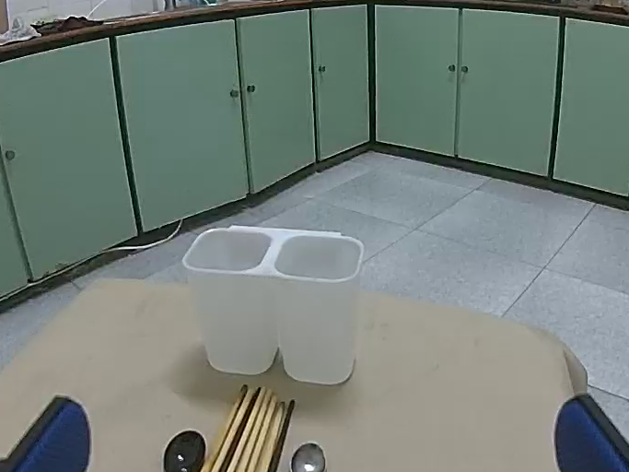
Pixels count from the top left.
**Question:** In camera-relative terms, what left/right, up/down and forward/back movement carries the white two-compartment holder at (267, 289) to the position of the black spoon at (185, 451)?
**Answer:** 6.5 cm left / 13.0 cm down / 4.0 cm back.

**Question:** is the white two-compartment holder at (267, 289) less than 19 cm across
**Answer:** Yes.

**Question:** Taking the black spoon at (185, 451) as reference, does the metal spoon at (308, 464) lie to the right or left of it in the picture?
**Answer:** Right.

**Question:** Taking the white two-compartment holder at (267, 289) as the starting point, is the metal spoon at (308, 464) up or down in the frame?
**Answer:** Down.

